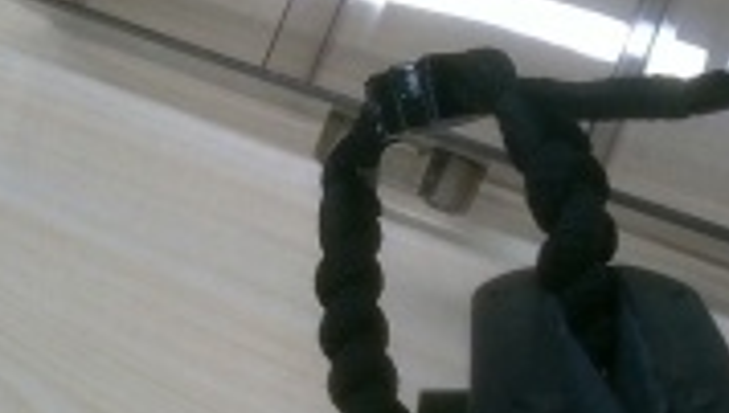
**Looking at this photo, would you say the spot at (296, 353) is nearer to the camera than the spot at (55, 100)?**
yes

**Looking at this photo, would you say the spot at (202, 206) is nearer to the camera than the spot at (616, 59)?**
no

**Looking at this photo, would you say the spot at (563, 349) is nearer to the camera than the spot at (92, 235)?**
yes

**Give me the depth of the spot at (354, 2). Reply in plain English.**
I'd say 213 millimeters.

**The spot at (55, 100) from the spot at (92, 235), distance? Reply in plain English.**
Around 39 millimeters.

